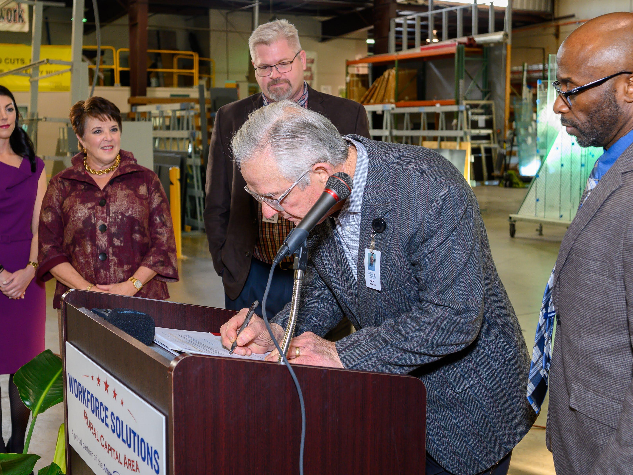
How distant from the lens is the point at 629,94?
1.31 meters

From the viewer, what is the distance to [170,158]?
9076 millimetres

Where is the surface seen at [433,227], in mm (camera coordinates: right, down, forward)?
(216, -18, 1316)

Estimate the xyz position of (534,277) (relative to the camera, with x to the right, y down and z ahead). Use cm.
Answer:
(205, 37, 676)

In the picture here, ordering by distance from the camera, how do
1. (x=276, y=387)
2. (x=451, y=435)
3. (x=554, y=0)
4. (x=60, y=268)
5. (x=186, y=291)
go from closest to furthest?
(x=276, y=387), (x=451, y=435), (x=60, y=268), (x=186, y=291), (x=554, y=0)

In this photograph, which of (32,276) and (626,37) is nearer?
(626,37)

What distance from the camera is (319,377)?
117 cm

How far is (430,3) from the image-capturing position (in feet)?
47.4

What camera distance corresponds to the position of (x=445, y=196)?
1326 mm

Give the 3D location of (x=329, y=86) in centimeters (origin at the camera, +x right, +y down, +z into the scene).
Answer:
(37, -450, 2075)

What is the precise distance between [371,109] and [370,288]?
42.1 ft

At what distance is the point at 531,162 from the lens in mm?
15075

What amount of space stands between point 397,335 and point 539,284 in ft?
17.9

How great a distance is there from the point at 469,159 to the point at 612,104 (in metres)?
10.1

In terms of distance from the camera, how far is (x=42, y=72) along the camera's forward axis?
12493mm

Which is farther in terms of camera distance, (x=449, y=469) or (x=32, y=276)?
(x=32, y=276)

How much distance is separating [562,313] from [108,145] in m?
1.82

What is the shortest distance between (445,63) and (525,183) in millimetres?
3194

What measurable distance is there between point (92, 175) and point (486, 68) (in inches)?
512

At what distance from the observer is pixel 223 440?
3.57 ft

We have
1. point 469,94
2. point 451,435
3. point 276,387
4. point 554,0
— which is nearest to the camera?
point 276,387

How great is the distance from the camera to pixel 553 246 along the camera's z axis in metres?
8.40

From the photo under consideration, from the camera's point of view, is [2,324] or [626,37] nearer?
[626,37]
